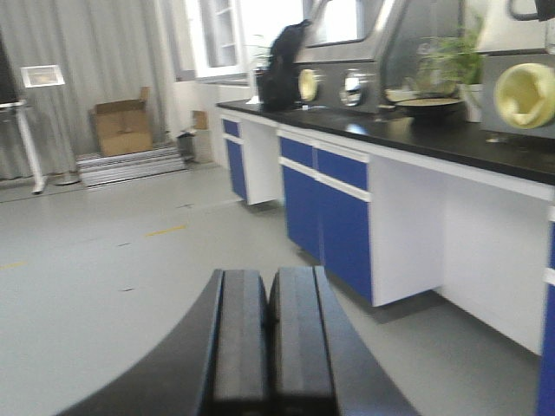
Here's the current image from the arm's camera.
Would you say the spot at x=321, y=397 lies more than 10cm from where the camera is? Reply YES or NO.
NO
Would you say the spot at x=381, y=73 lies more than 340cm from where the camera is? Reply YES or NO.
NO
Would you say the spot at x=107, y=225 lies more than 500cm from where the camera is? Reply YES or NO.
NO
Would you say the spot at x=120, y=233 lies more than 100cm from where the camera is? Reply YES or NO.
YES
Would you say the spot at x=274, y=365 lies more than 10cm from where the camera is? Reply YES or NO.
NO
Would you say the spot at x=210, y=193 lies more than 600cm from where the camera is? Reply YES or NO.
NO
